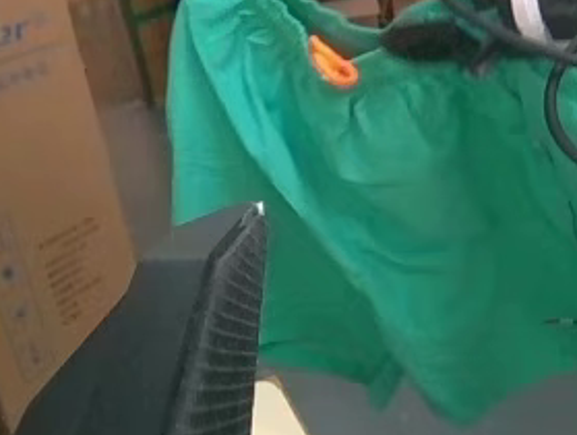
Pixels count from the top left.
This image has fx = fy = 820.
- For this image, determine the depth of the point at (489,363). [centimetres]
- The depth is 51 centimetres.
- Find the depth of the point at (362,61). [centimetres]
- The camera is 45 centimetres from the point at (362,61).
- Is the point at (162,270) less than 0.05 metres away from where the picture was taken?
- No.
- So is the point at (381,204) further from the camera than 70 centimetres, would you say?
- No.
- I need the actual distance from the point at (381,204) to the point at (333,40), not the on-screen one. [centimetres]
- Best guess: 10 centimetres.
